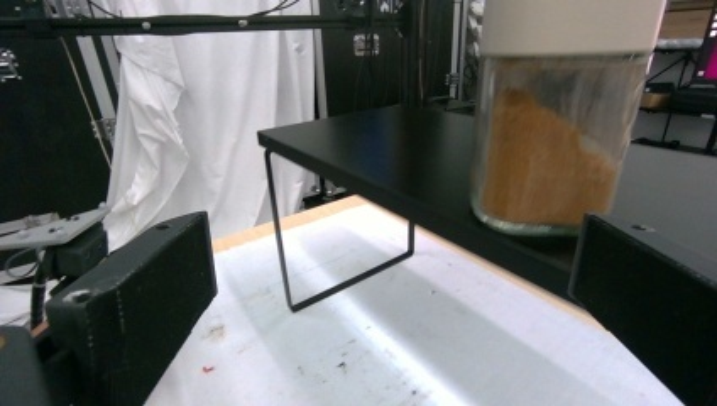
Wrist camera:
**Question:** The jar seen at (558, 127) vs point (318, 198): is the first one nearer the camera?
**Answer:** Yep

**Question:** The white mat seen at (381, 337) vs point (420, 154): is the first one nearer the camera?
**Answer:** Nope

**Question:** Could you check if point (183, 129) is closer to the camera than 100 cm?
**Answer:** Nope

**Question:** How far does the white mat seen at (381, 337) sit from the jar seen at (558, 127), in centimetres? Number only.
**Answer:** 32.1

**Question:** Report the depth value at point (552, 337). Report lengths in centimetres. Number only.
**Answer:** 38.7

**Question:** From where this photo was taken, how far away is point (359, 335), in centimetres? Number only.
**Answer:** 40.6

